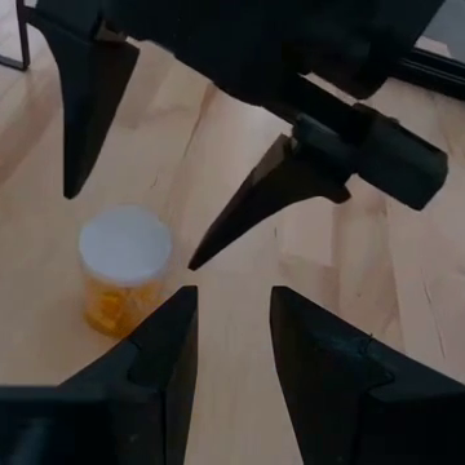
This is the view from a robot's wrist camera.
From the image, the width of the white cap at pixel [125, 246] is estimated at 44 millimeters.
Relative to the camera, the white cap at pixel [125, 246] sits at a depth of 201 millimeters.
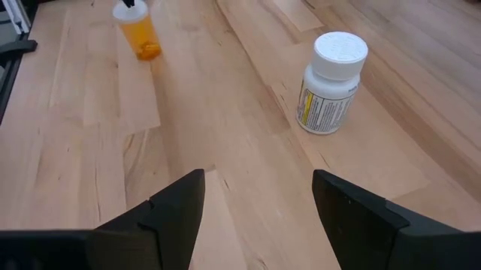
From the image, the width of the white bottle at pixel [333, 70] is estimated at 48 millimeters.
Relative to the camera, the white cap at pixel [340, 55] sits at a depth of 193 millimeters.
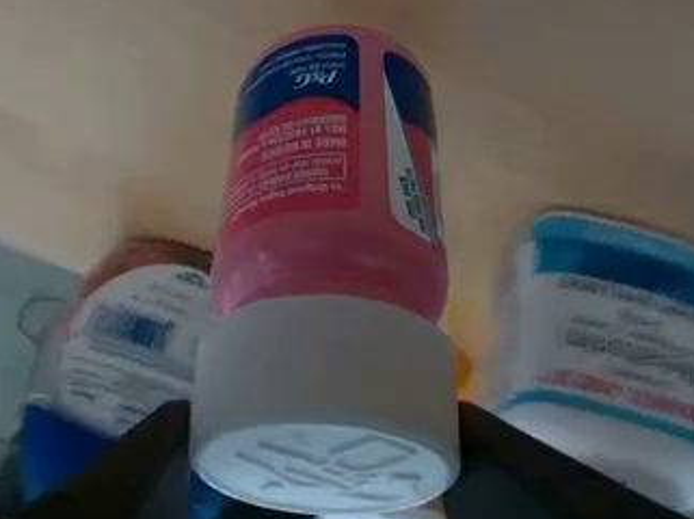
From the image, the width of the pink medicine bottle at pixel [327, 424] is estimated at 35 millimeters.
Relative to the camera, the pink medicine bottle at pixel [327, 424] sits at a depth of 83 millimeters.
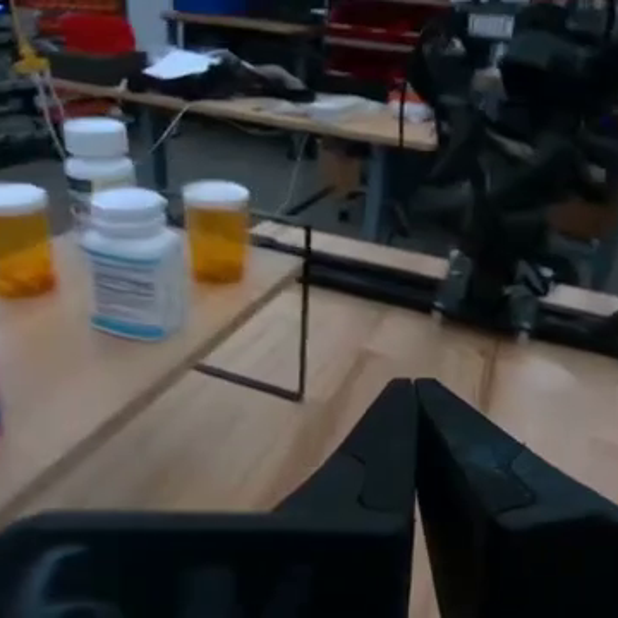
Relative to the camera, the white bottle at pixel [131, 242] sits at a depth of 312 millimeters.
